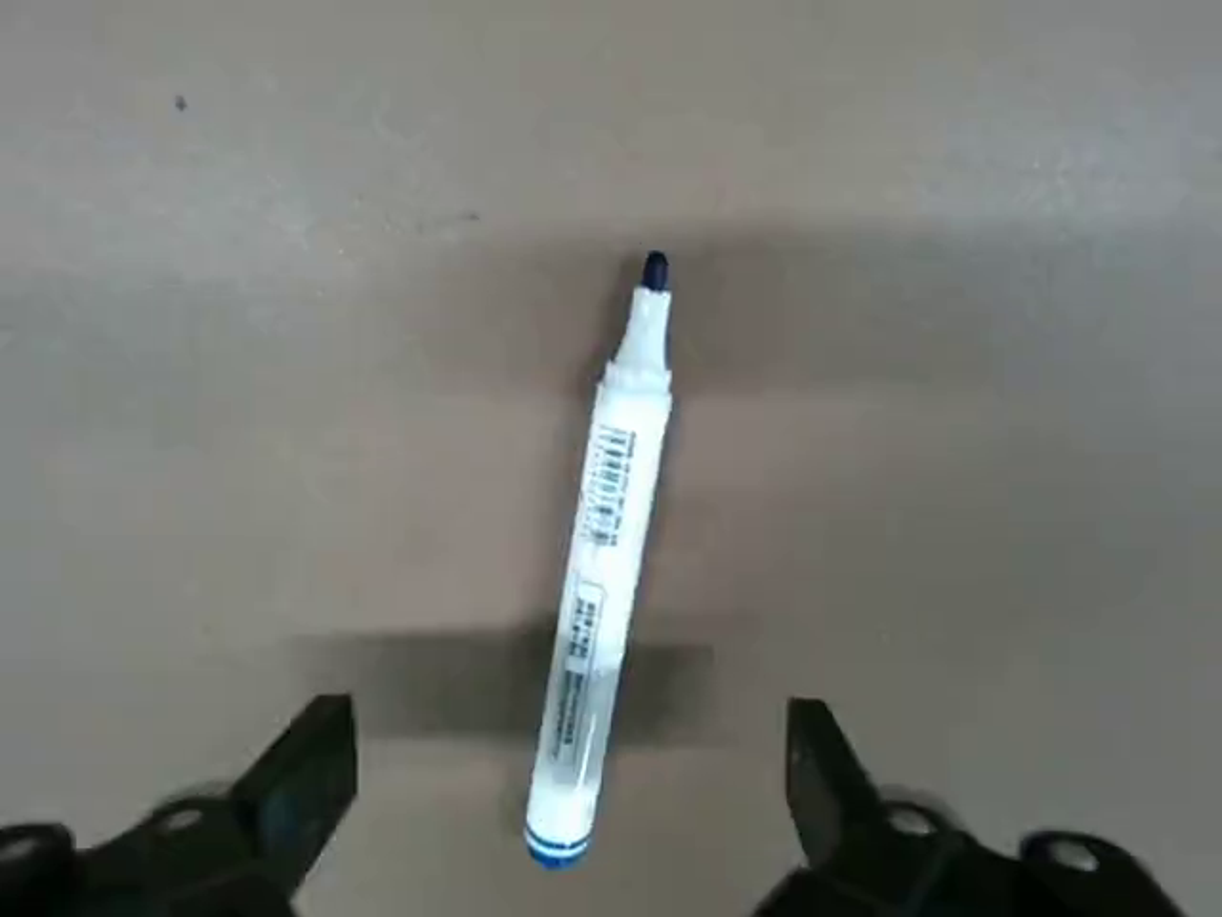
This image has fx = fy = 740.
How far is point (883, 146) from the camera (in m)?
0.143
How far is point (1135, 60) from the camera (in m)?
0.141
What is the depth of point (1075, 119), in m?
0.143
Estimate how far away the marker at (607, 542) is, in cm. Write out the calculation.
Real size ≈ 13.6 cm
Opposite edges: (547, 866), (661, 252)
Size in pixels = √((661 − 547)² + (866 − 252)²) = 624 px
Depth = focal length × real size ÷ size in pixels = 740 × 13.6 ÷ 624 = 16.1 cm
